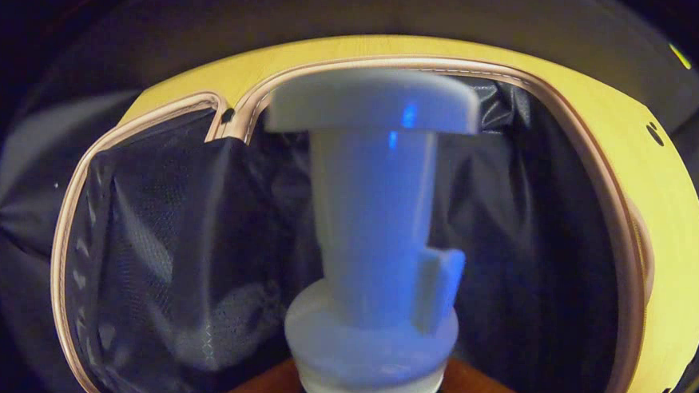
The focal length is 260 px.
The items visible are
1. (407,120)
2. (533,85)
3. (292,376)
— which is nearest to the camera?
(407,120)

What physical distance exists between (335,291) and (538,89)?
241mm

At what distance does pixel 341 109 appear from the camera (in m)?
0.044

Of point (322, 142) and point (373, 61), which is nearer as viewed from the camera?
point (322, 142)

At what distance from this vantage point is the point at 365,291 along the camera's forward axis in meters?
0.058

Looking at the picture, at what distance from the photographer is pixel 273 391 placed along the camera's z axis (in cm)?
7.2

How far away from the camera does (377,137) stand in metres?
0.047

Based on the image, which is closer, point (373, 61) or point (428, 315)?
point (428, 315)

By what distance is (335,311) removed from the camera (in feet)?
0.222

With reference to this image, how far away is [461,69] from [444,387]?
0.235 metres

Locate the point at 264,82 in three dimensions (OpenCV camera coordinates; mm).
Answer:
(-73, -112, 190)

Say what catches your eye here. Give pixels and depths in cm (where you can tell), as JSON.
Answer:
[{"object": "open suitcase", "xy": [165, 262]}, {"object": "white pump bottle", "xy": [372, 262], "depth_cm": 5.5}]

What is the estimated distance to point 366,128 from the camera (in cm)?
4.6

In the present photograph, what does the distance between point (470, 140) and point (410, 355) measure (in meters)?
0.213

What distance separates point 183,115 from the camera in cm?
20.6

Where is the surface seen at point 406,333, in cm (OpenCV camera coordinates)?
(1.6, 4.4, 6.2)

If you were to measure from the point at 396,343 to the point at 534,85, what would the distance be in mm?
243

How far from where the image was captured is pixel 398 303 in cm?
5.9
